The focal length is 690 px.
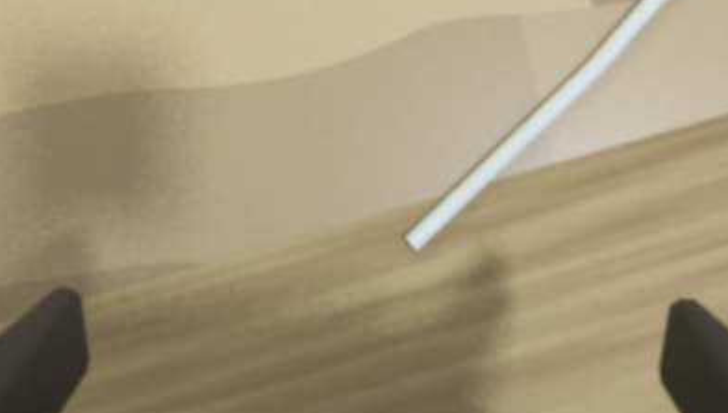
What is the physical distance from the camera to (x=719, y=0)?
16.1cm

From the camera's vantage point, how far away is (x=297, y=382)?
164 millimetres

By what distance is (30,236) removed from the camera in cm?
16.5

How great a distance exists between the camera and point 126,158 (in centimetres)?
16.4

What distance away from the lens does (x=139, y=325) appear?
16.4cm

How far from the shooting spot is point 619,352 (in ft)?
0.534

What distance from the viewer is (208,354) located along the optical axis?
6.47 inches

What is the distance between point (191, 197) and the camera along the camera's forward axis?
0.539ft
